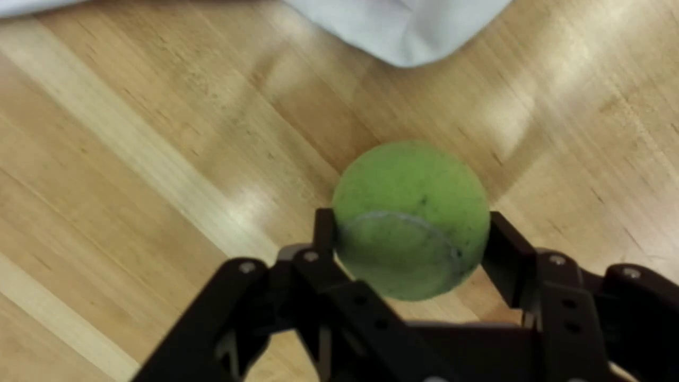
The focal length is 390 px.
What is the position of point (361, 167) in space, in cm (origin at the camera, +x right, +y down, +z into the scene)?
(0.8, -0.9, 14.6)

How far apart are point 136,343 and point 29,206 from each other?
103 mm

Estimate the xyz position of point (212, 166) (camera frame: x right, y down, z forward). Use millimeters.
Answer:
(-65, -13, 199)

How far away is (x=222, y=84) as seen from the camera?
18.3 cm

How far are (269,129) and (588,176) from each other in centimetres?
15.2

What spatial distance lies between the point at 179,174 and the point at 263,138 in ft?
0.17

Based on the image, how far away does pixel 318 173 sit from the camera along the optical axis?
0.638ft

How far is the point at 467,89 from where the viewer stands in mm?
173

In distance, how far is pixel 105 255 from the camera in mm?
226

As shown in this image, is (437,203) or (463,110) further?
(463,110)

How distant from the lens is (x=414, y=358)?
73 mm

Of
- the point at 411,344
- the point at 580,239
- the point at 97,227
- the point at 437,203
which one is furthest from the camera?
the point at 97,227

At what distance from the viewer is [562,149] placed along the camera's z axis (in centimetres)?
17.8

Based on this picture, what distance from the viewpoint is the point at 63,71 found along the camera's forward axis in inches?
7.42

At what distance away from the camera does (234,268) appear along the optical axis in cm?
11.0

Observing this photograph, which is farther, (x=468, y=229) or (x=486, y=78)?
(x=486, y=78)

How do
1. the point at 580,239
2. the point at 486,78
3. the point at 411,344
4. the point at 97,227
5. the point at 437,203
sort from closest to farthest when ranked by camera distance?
the point at 411,344 < the point at 437,203 < the point at 486,78 < the point at 580,239 < the point at 97,227

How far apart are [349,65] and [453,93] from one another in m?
0.05

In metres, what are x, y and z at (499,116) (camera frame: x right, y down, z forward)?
(0.072, -0.034, 0.176)

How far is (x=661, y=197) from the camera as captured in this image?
0.18 metres

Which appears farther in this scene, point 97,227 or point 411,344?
point 97,227

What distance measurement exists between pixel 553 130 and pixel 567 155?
0.047ft

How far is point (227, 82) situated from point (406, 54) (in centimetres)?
8.6
